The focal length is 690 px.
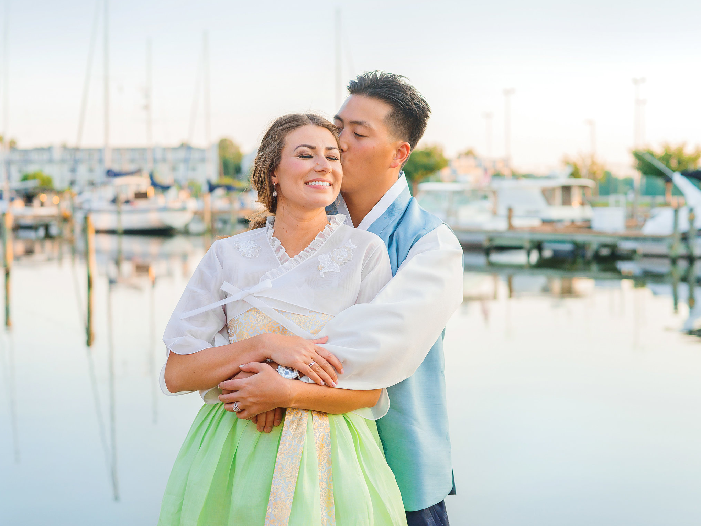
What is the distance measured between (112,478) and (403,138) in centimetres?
330

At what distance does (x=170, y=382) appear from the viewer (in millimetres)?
1997

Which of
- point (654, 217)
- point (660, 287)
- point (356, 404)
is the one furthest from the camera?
point (654, 217)

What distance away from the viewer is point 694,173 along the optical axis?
2217 cm

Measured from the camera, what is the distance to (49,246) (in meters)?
25.7

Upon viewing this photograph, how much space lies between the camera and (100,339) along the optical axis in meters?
8.85

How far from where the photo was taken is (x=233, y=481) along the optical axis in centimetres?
196

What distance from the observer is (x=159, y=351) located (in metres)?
8.25

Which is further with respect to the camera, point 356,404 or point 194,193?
point 194,193

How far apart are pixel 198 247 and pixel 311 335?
2354cm

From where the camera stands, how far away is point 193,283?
6.84ft

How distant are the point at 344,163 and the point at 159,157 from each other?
79136 mm

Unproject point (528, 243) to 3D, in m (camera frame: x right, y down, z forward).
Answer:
(6.13, -0.67, 23.79)

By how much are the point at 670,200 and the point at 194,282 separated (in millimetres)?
42107

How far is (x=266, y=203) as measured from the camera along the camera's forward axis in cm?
222

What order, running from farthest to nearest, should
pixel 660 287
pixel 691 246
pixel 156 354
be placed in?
pixel 691 246 → pixel 660 287 → pixel 156 354

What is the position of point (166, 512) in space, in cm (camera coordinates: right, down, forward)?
(-53, 72, 199)

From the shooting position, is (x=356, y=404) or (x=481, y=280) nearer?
(x=356, y=404)

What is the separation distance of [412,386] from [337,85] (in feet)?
95.0

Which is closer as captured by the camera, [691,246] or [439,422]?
[439,422]

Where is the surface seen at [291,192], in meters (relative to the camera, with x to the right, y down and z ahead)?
(-0.18, -0.21, 2.03)

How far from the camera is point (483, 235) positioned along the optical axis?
970 inches

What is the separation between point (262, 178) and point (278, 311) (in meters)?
0.43
